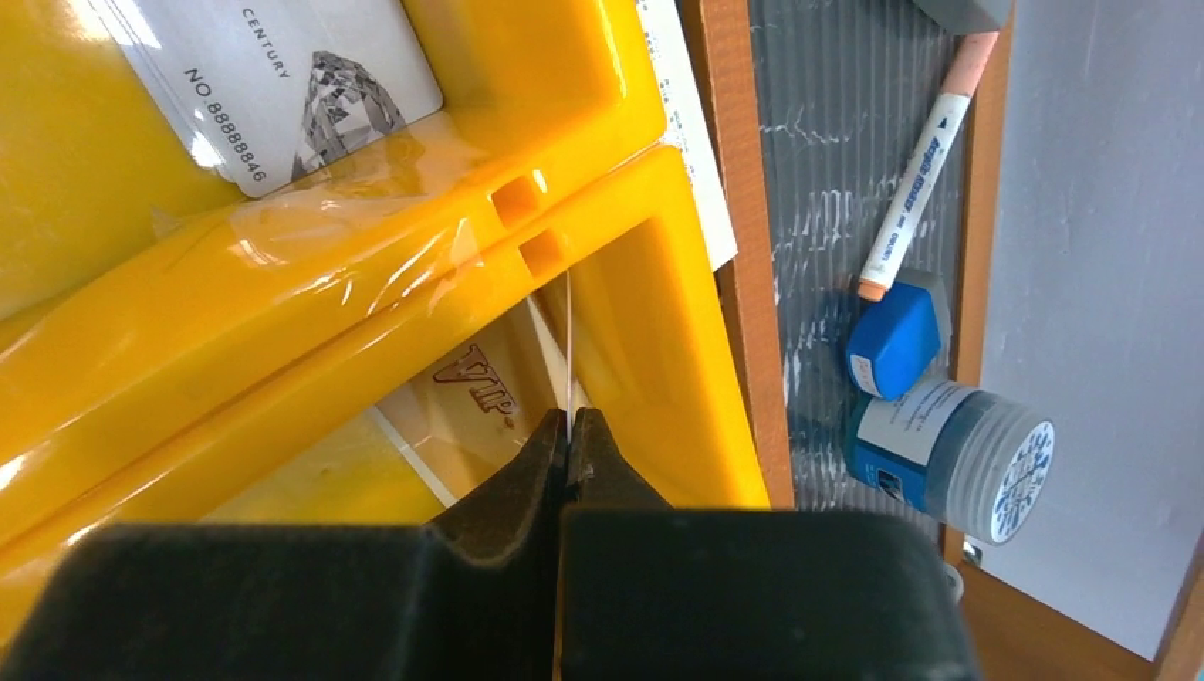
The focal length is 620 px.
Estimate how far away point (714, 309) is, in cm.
13.7
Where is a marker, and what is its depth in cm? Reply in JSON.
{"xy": [959, 85], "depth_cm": 25.7}
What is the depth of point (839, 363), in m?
0.299
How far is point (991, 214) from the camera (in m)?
0.316
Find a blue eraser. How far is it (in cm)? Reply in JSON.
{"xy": [905, 327], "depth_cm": 26.7}
